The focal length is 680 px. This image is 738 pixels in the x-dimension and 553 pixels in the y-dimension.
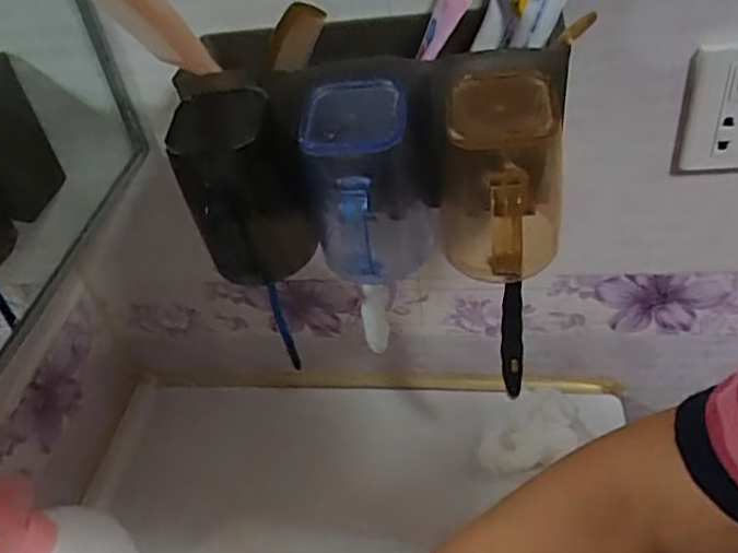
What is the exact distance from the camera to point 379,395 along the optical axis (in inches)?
25.87

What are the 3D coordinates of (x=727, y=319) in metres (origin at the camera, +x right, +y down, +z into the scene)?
(0.296, 0.036, 0.569)

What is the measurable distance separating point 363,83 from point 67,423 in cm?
41.1

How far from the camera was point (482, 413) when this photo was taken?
0.62m

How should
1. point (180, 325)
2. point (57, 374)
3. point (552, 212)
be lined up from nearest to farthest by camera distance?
point (552, 212) < point (57, 374) < point (180, 325)

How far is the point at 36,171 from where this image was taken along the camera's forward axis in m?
0.53

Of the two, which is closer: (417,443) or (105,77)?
(105,77)

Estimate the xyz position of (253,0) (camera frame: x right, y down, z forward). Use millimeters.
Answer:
(-77, -183, 453)

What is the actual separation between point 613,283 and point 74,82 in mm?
444

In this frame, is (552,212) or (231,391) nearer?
(552,212)

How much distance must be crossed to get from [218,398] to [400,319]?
0.21 metres

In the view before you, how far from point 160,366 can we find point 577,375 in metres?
0.41

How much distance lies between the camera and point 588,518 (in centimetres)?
33.8

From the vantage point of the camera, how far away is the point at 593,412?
0.62 metres

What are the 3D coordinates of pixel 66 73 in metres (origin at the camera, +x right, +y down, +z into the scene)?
(-0.220, -0.147, 0.493)

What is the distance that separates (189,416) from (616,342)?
0.41 meters

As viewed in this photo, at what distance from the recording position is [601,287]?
0.56 meters

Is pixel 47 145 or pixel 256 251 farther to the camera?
pixel 47 145

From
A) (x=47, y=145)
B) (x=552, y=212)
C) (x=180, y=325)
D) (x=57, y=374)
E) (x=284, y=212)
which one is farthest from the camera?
(x=180, y=325)

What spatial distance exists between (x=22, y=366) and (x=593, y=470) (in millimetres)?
438

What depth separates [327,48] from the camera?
45.5 cm

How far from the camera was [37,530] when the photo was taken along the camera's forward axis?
43.2cm

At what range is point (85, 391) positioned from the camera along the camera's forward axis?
0.62 m
